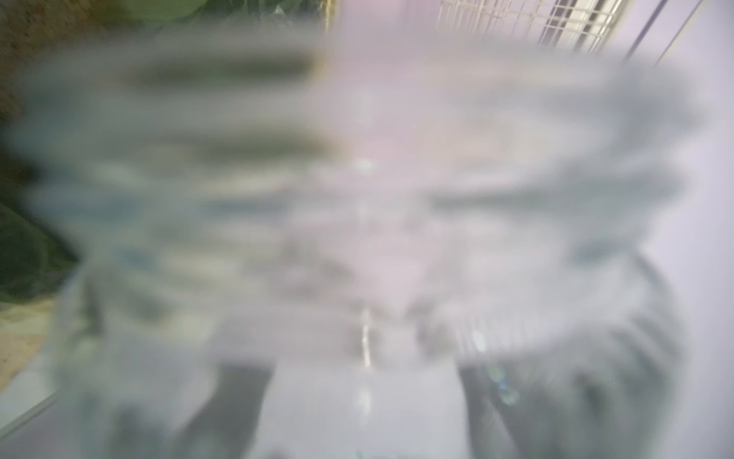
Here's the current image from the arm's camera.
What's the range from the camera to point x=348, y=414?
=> Approximately 6.7 cm.
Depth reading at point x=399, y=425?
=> Approximately 6.4 cm.
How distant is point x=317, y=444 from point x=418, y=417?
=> Approximately 3.6 cm.
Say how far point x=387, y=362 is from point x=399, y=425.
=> Approximately 4.3 cm.
